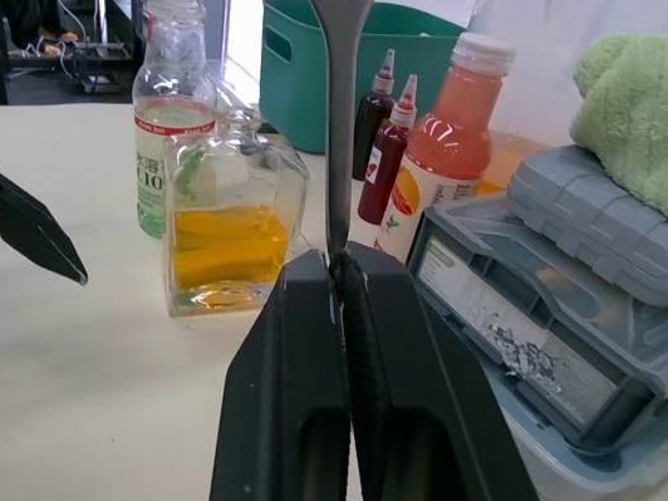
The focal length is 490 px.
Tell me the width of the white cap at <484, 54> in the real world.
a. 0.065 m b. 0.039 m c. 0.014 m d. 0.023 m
b
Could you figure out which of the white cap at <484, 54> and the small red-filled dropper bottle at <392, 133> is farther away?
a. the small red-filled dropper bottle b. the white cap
a
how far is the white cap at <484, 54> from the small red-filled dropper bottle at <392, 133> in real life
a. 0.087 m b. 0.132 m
b
